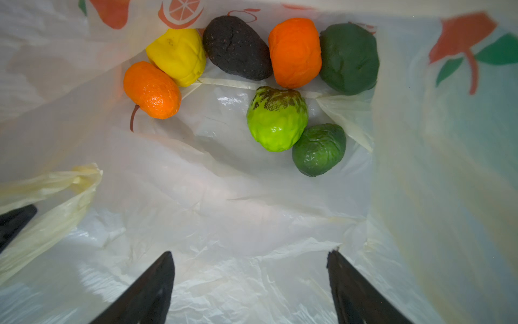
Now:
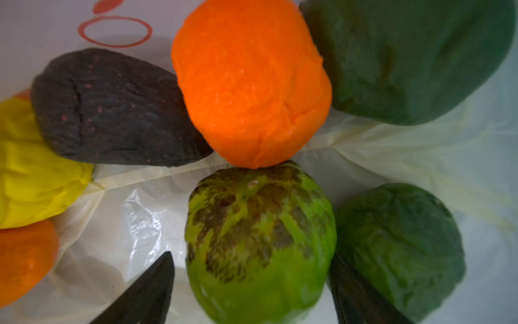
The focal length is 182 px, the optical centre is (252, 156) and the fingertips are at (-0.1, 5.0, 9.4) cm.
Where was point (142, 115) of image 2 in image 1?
[252, 50]
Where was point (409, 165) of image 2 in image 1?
[343, 116]
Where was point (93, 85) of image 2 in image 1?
[239, 32]
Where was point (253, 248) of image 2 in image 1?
[282, 102]
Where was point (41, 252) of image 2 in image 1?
[176, 98]
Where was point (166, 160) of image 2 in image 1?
[250, 73]
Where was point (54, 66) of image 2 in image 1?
[225, 19]
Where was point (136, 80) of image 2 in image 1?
[253, 36]
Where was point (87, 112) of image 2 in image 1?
[233, 41]
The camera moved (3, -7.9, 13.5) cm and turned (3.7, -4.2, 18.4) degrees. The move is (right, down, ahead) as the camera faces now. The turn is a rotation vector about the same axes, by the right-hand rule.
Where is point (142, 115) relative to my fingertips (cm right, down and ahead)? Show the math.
In image 1: (252, 50)
Lens distortion: small
Corrected for the turn = (252, 50) rotated by (-3.7, 4.2, -18.4) degrees = (234, 68)
Disparity in x = 234 - 142 = 92 px
Pixels from centre = 234 - 252 = -18 px
Depth = (focal length * move right - pixels from centre * move ahead) / disparity = (182 * 3 - (-18) * 13.5) / 92 = (546 - (-243)) / 92 = 789 / 92 = 8.6 cm
Right of the camera = (x - centre x) * depth / focal length = (142 - 252) * 8.6 / 182 = -5.2 cm
Down from the camera = (y - centre y) * depth / focal length = (115 - 156) * 8.6 / 182 = -1.9 cm
From the fingertips = (right, down, depth) - fingertips = (-5.2, -1.9, 8.6) - (-0.1, 5.0, 9.4) = (-5.1, -6.9, -0.8) cm
Would closing now pinch that exact spot? no
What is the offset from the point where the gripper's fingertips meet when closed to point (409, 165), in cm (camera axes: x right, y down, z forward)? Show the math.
In image 1: (343, 116)
Lens distortion: small, but non-square pixels can throw off triangulation
Estimated depth ≈ 12.7 cm
Right of the camera = (x - centre x) * depth / focal length = (409 - 252) * 12.7 / 182 = 11.0 cm
Down from the camera = (y - centre y) * depth / focal length = (165 - 156) * 12.7 / 182 = 0.6 cm
From the fingertips = (right, down, depth) - fingertips = (11.0, 0.6, 12.7) - (-0.1, 5.0, 9.4) = (11.1, -4.4, 3.3) cm
Would closing now pinch that exact spot? no
